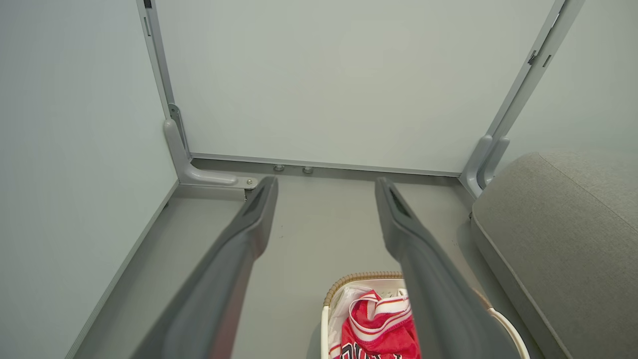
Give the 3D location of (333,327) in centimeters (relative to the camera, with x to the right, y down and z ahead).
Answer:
(2.4, 24.3, 42.3)

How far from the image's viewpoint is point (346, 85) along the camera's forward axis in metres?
0.695

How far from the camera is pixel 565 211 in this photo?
0.442 metres

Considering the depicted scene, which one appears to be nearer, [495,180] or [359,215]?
[495,180]

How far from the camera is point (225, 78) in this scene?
674 millimetres

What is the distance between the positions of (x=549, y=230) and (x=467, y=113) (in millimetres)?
436

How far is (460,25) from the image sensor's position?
0.605 metres

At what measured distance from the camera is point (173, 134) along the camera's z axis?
0.623m

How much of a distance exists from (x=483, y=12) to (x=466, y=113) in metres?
0.272

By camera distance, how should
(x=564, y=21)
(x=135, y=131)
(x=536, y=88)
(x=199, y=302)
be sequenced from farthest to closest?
(x=536, y=88)
(x=564, y=21)
(x=135, y=131)
(x=199, y=302)

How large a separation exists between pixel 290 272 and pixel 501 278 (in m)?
0.516

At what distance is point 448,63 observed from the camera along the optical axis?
0.663m

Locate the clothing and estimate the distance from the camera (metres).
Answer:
(378, 329), 0.402 metres

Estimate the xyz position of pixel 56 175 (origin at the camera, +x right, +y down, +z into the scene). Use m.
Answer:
(-0.366, -0.019, 0.318)

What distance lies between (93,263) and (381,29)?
31.11 inches

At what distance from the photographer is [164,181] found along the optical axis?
63.4cm

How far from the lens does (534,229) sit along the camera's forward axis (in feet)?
1.611
